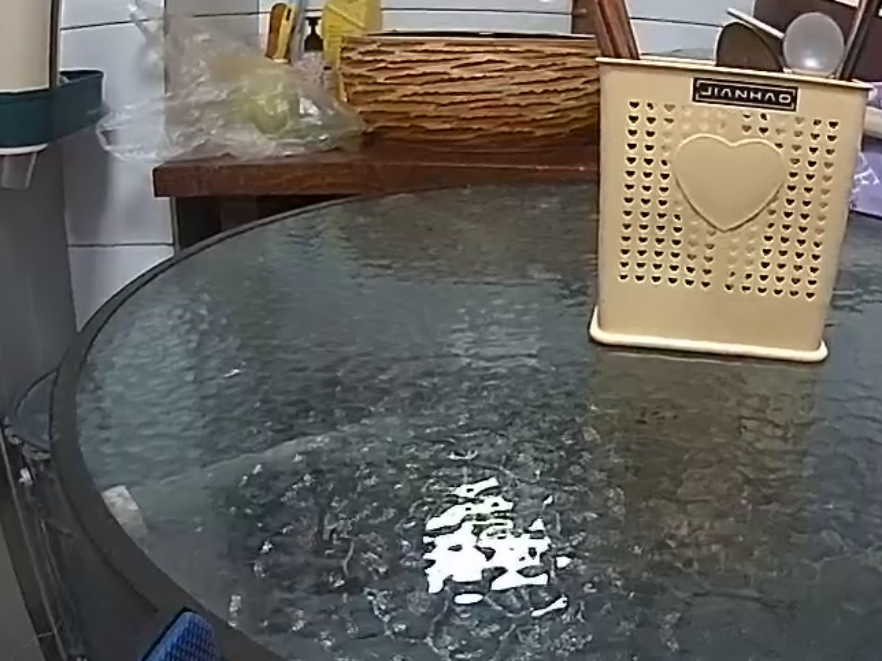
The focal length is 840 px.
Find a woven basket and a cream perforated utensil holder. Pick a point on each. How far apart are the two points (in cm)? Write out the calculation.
Woven basket: at (471, 88), depth ≈ 94.6 cm
Cream perforated utensil holder: at (727, 208), depth ≈ 42.6 cm
Gap in the image plane ≈ 30.7 cm
Depth gap = 94.6 - 42.6 = 52.0 cm
Straight-line distance = √(gap in the image plane² + depth gap²) = √(30.7² + 52.0²) = 60.4 cm
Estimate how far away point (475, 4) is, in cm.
130.0
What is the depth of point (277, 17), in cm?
122.3
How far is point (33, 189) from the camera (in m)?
0.883
